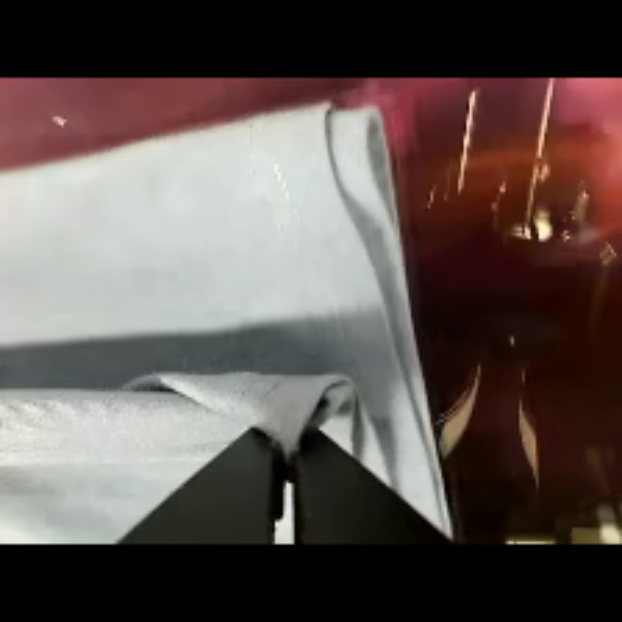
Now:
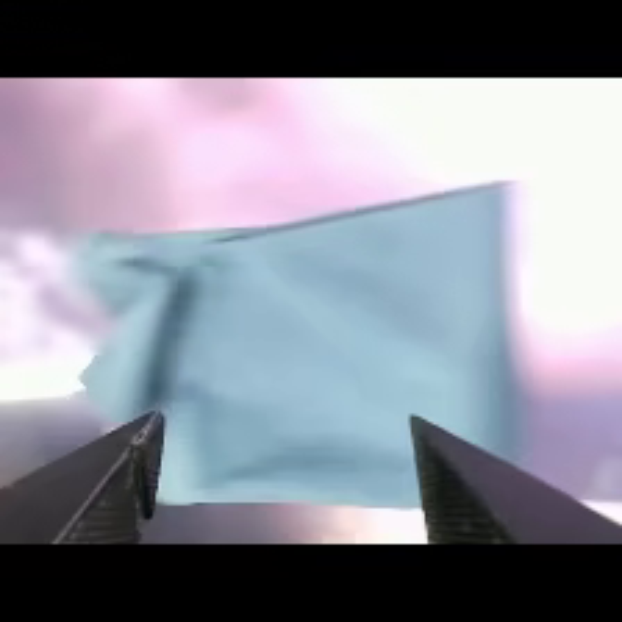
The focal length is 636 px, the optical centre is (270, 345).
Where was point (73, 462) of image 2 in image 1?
on the gripper
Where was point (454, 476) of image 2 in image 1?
on the gripper
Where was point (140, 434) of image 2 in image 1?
on the gripper
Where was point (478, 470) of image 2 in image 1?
on the gripper
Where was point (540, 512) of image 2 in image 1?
on the gripper
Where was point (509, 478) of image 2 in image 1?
on the gripper
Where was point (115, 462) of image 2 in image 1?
on the gripper
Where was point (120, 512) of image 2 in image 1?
on the gripper
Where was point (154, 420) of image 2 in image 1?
on the gripper
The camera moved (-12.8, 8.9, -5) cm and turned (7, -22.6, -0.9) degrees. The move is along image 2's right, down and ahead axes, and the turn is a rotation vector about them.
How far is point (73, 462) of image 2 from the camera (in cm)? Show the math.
In image 1: it moves with the camera, so can't triangulate
Depth ≈ 13.0 cm
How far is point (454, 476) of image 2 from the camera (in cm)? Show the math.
In image 1: it moves with the camera, so can't triangulate
Depth ≈ 13.4 cm
